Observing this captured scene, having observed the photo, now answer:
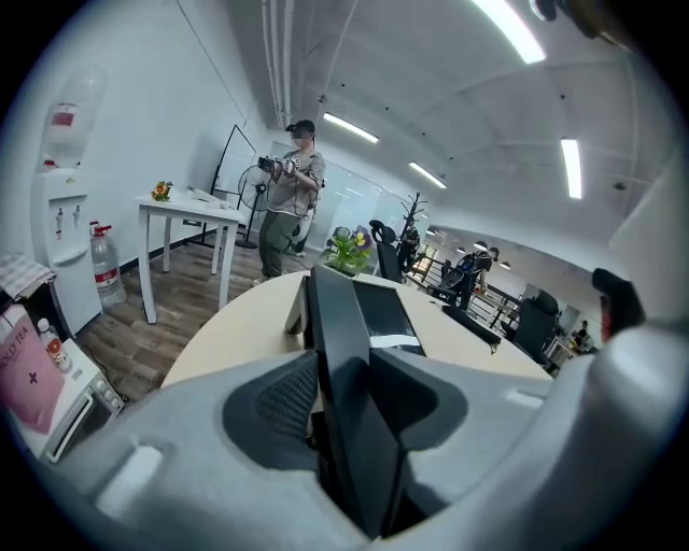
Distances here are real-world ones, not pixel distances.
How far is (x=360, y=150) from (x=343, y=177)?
0.94m

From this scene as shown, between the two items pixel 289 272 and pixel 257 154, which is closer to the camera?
pixel 289 272

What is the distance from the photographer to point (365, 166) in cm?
416.5

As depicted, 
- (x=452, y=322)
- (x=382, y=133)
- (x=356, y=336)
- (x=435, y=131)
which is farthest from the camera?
(x=382, y=133)

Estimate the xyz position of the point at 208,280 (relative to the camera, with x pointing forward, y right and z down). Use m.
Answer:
(1.355, -1.368, 0.086)

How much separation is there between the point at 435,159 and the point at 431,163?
0.26 m

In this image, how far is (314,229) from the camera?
14.440 ft

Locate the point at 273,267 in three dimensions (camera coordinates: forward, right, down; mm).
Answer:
(1539, -700, -44)

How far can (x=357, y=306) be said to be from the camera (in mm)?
138

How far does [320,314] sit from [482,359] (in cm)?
44.2

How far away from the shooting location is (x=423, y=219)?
5.19m

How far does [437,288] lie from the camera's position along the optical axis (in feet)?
4.15

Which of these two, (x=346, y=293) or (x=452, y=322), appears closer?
(x=346, y=293)

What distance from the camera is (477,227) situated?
3798 mm

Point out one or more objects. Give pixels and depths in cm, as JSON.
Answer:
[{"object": "telephone handset", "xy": [348, 377], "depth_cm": 9.1}]

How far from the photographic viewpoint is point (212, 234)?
249.1 cm

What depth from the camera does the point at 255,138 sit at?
2660mm

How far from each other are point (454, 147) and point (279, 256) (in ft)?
15.20
